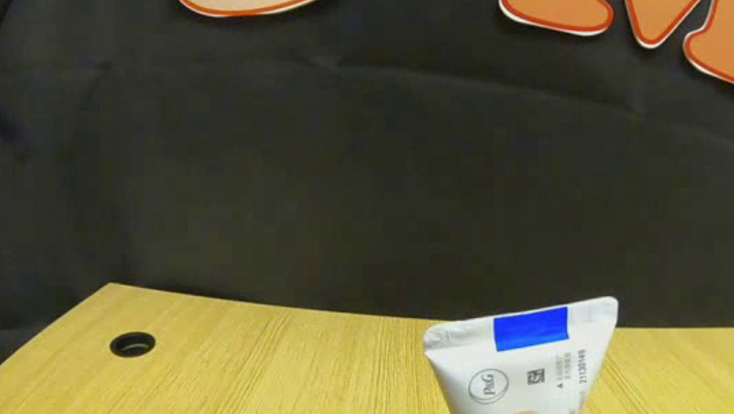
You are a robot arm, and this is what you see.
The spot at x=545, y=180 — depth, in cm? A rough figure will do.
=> about 46 cm
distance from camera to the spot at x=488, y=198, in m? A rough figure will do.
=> about 0.48 m
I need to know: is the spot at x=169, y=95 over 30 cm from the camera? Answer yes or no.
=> yes
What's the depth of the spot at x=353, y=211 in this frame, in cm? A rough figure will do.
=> about 51 cm
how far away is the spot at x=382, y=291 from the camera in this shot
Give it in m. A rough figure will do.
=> about 0.53 m
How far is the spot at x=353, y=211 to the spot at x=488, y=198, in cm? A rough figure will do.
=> about 15 cm
